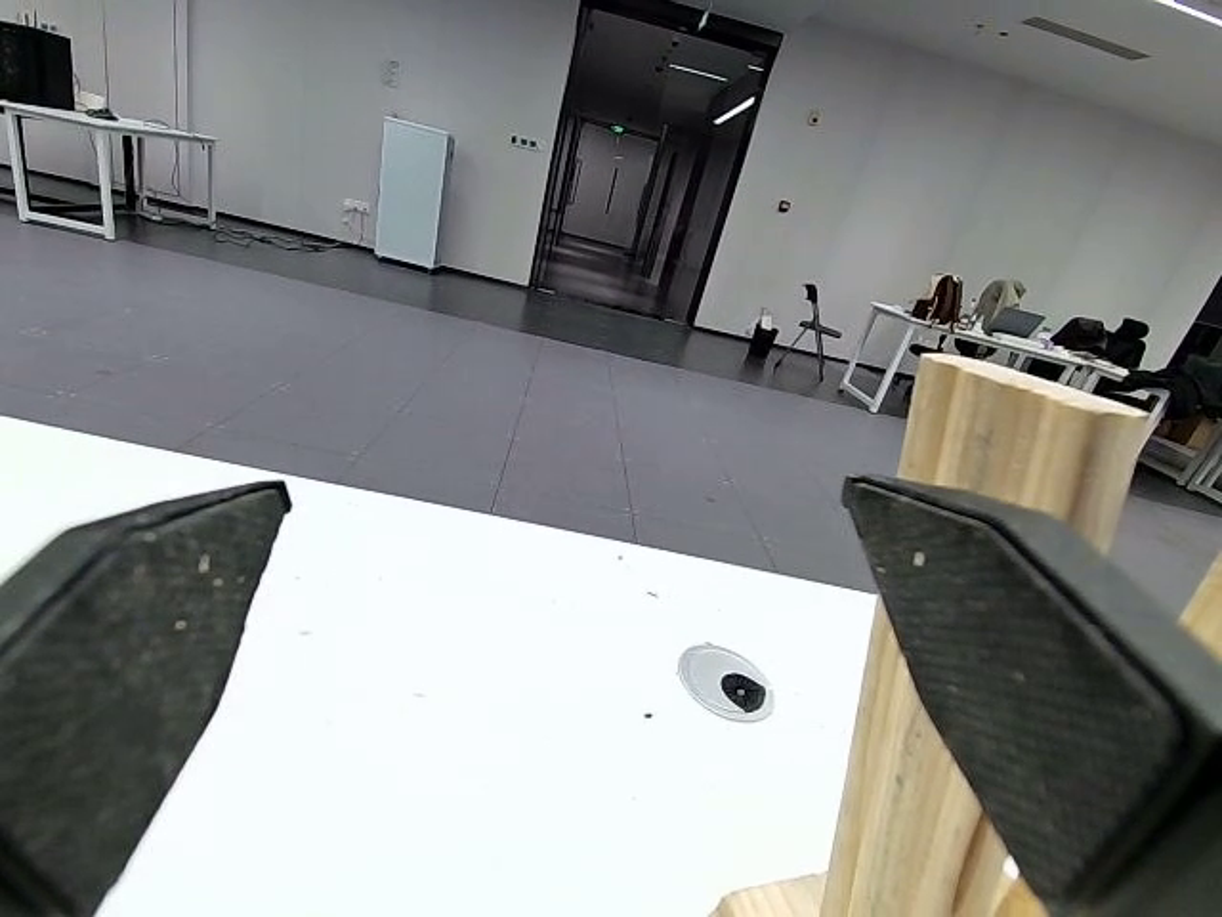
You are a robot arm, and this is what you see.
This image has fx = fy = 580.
Can the hand, opened 9 cm, get around the round grommet at [728, 686]? Yes or no?

Yes.

Guess how far the round grommet at [728, 686] is from the lens. In cm, please.

About 36.9 cm.

